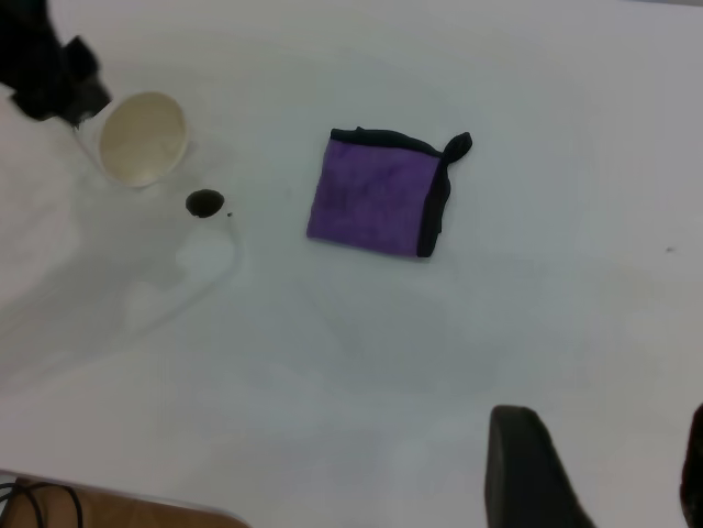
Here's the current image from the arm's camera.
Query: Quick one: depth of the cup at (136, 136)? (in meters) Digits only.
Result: 0.612
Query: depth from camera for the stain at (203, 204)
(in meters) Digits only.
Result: 0.598
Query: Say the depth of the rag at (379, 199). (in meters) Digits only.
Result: 0.580
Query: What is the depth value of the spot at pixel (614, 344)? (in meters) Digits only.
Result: 0.507
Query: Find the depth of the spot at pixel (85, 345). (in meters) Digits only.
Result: 0.529
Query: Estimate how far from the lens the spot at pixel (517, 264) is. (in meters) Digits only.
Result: 0.549
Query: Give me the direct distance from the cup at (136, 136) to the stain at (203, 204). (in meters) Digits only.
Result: 0.090
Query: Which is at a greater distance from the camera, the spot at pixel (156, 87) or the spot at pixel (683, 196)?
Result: spot at pixel (156, 87)
